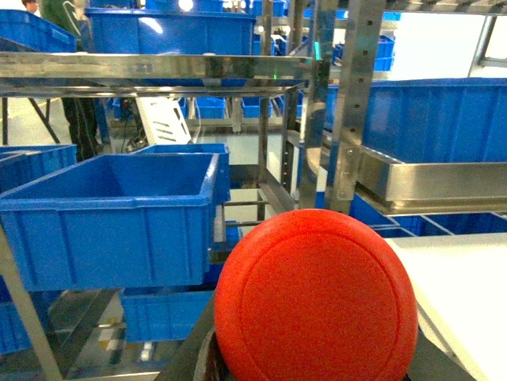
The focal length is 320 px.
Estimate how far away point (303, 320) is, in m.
0.06
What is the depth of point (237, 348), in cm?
6.3
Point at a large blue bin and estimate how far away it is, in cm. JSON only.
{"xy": [223, 184], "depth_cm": 106.7}
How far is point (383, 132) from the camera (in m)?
0.75
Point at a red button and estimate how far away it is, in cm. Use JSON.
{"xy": [315, 305], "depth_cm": 6.3}
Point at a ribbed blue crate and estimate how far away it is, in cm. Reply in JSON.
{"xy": [150, 32], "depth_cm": 90.5}
